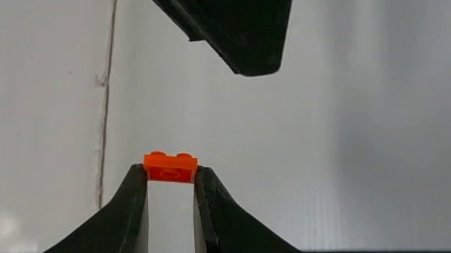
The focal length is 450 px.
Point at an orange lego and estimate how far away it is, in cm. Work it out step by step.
Pixel: (163, 167)
Endpoints: (143, 165), (197, 169)
Size in the image = √((197 − 143)² + (169 − 165)²) = 54 px
True size ≈ 1.6 cm
Distance = focal length × true size / size in the image = 450 × 1.6 / 54 = 13.3 cm
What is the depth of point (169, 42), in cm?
39.3
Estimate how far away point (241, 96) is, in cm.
33.6
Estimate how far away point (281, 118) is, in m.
0.311
